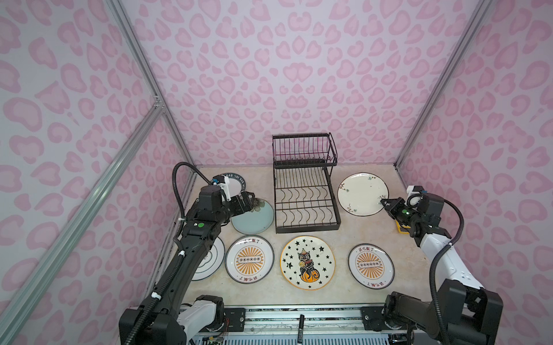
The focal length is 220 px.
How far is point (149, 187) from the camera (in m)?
0.903
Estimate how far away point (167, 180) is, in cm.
103.4
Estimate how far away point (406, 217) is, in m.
0.717
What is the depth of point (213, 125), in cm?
106.1
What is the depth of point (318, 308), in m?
0.782
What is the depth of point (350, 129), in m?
1.092
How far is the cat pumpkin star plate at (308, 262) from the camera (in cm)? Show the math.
Actual size ≈ 22.1 cm
Endpoints: (280, 258), (335, 267)
Apparent size = sqrt((335 - 280)^2 + (267 - 258)^2) = 56 px
Depth = focal length * actual size / apparent size = 220 * 22.1 / 56 = 86.8 cm
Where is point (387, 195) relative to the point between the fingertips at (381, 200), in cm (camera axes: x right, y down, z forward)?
2.2, -2.1, -0.3
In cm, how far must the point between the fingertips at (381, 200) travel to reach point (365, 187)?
9.4
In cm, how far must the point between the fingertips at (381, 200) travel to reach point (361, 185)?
11.0
